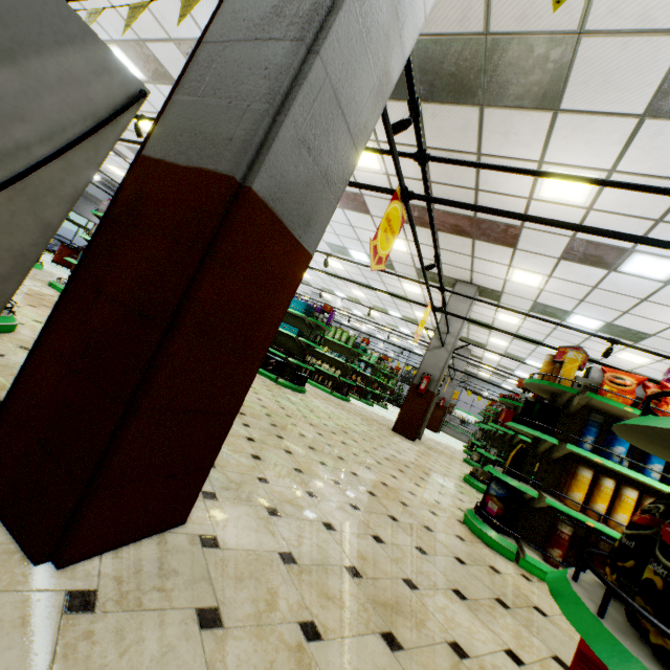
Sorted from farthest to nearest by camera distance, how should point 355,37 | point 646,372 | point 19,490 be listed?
point 646,372 > point 355,37 > point 19,490

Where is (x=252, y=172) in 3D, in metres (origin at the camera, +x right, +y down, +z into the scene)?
(-0.33, -0.64, 1.33)

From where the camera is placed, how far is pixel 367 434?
7215 millimetres

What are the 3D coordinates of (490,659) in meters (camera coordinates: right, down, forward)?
(0.83, 1.72, 1.78)

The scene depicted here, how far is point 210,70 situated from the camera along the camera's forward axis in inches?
59.1

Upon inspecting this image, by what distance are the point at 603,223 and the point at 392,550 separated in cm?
605

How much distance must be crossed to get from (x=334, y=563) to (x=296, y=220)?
1952mm

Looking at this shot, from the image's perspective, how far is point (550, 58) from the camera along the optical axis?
3.59 m

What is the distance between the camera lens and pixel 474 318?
43.2ft

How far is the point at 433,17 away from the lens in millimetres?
3709

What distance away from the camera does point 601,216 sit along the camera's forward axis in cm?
536

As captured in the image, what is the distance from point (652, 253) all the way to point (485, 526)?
5.43 metres

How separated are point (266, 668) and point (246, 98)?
215 cm

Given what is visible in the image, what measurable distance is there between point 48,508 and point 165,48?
26.0ft

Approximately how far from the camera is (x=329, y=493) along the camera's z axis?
301 centimetres

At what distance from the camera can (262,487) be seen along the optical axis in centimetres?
253

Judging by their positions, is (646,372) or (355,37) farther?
(646,372)

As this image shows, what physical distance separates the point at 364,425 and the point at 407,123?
22.7 ft

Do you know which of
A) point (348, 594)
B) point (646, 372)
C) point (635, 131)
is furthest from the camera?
point (646, 372)

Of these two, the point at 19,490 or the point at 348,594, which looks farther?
the point at 348,594

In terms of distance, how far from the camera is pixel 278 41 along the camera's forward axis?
139 centimetres

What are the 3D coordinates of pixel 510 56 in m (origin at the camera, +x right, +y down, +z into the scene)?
(1.96, -3.11, 3.74)

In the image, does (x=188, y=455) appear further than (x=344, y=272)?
No
